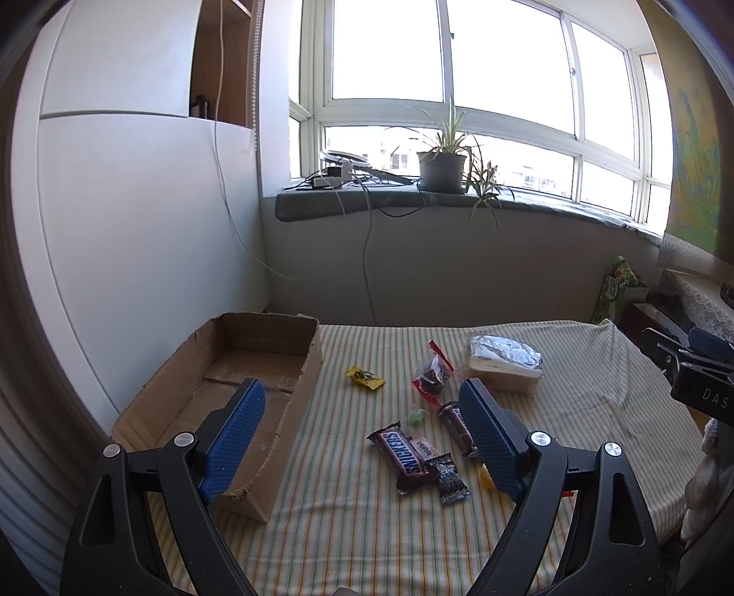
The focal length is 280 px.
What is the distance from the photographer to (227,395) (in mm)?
318

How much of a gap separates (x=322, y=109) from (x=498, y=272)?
118.1 centimetres

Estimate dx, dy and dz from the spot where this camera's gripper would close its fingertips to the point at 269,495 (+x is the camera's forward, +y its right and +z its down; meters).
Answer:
(0.055, -0.076, 0.123)

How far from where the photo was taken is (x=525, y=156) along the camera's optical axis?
4.150 feet

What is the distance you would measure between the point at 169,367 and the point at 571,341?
2.023ft

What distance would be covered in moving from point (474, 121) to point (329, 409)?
1.55 m

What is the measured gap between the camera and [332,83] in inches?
44.63

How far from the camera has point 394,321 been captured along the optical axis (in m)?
0.85

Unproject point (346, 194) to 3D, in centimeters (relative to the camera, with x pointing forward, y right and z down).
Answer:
(70.0, -4.0, -29.0)

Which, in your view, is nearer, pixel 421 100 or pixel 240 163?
pixel 240 163

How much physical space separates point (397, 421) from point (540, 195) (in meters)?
1.56

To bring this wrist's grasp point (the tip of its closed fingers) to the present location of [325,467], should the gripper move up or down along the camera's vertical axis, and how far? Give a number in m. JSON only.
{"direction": "down", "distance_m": 0.121}

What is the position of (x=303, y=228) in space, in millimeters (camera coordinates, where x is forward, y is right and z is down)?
(747, -160, -211)

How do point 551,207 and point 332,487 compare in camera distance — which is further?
point 551,207

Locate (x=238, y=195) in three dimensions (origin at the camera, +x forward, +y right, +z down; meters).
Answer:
(0.595, -0.294, -0.263)

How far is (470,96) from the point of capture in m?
1.15

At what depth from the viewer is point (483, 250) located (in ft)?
2.44

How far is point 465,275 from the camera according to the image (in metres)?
0.78

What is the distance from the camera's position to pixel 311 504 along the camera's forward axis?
0.660ft

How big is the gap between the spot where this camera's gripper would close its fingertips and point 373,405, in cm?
20.7

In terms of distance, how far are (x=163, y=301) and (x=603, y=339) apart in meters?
0.77

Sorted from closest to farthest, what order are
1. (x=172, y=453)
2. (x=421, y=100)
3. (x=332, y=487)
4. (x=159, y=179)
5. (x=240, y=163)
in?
(x=172, y=453) < (x=332, y=487) < (x=159, y=179) < (x=240, y=163) < (x=421, y=100)

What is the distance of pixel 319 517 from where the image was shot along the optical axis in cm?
19.0

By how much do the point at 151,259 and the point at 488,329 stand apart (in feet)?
1.83

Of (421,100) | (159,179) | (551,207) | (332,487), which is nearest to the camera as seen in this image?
(332,487)

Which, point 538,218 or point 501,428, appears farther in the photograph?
point 538,218

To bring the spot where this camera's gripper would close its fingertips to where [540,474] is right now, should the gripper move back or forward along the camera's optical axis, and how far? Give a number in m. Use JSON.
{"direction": "back", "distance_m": 0.077}
